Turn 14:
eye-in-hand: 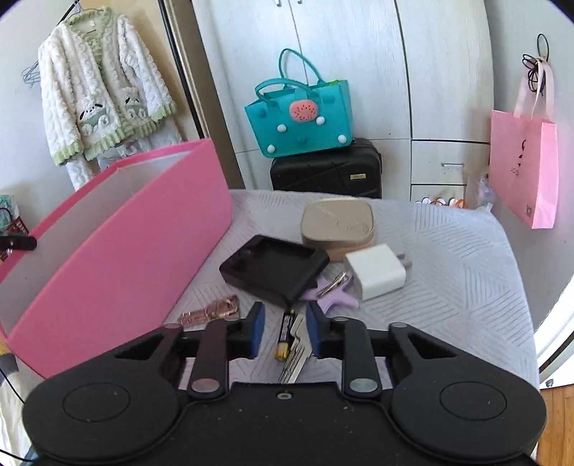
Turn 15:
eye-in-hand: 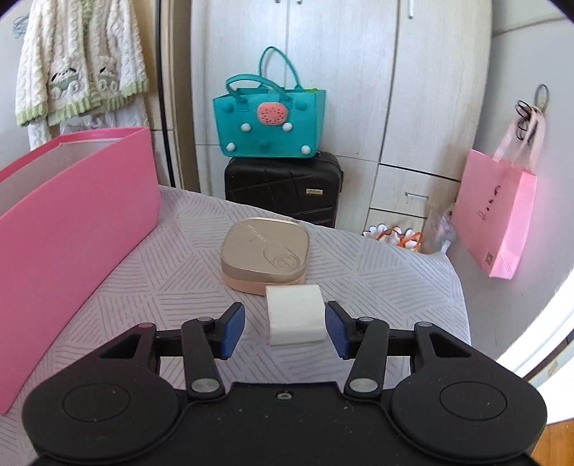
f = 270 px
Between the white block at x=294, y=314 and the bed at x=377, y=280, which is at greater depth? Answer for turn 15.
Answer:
bed
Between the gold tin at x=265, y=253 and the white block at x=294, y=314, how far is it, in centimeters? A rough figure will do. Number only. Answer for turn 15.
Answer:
6
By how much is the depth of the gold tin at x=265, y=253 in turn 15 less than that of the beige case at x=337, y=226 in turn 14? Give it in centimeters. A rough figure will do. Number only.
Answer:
4
